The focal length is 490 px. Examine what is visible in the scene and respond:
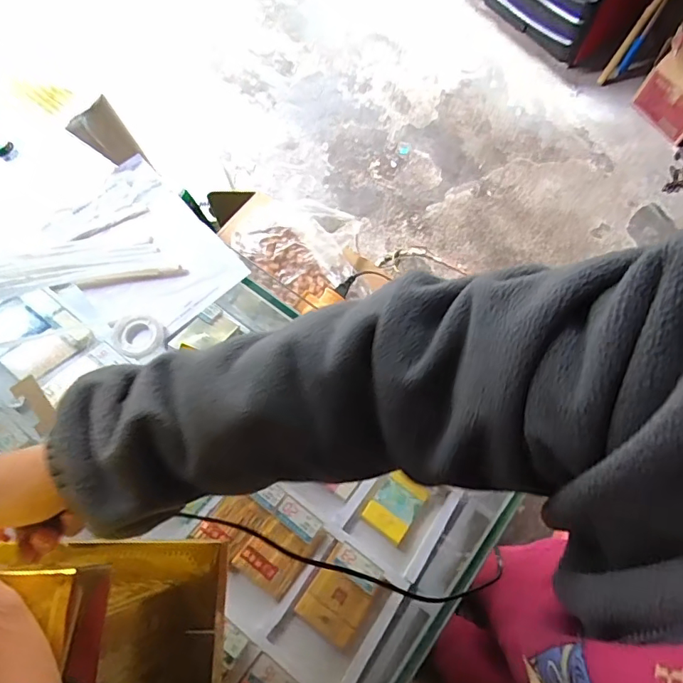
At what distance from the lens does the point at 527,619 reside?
1.852ft

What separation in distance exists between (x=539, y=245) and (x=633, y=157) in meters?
0.40

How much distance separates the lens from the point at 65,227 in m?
0.53

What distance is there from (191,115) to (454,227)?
1.04m

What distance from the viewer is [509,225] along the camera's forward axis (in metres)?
1.47

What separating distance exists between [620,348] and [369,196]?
4.541 ft

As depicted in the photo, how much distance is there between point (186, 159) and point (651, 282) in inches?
70.23

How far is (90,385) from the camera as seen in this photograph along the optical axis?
318 millimetres

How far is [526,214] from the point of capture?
4.909 feet

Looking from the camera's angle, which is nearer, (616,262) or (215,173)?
(616,262)

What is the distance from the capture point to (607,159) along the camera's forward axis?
1.50 meters

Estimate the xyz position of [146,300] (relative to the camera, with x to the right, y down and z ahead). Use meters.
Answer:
(-0.199, -0.042, 0.504)

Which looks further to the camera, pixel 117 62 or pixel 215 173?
pixel 117 62

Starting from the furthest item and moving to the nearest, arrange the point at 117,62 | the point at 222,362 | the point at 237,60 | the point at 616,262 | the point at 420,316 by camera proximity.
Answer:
1. the point at 117,62
2. the point at 237,60
3. the point at 222,362
4. the point at 420,316
5. the point at 616,262

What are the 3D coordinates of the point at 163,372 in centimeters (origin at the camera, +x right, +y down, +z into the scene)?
(-11.4, 2.0, 31.6)

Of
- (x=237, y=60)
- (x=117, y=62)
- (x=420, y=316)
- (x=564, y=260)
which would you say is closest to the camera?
(x=420, y=316)

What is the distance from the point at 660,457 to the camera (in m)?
0.17

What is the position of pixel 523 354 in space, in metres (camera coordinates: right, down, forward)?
(0.081, 0.006, 0.219)

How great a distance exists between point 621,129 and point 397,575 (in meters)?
1.56

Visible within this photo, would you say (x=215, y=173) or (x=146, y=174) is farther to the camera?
(x=215, y=173)

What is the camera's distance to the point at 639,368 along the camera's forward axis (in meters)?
0.19

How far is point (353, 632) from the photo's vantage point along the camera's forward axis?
1.698ft

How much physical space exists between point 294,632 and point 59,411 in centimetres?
35.7
